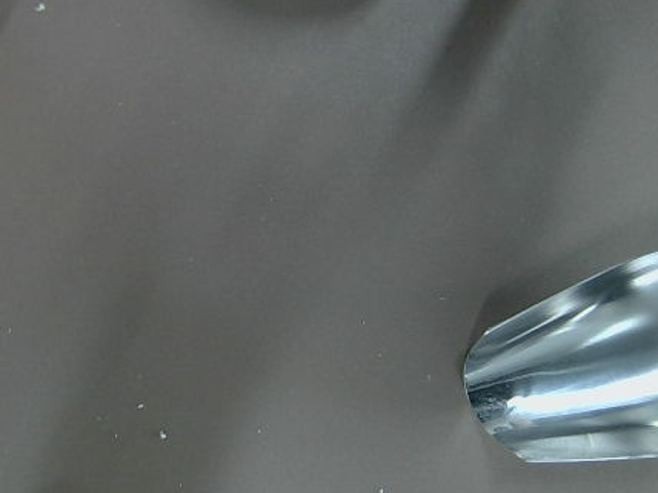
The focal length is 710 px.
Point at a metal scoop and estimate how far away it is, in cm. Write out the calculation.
Pixel: (608, 372)
Endpoints: (593, 276), (599, 459)
Size in the image = sqrt((599 - 593)**2 + (459 - 276)**2) = 183 px
Actual size ~ 9.1 cm
Depth = focal length * actual size / size in the image = 710 * 9.1 / 183 = 35.3 cm
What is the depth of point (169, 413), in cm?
37.9
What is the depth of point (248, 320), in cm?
38.1
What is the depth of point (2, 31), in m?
0.40
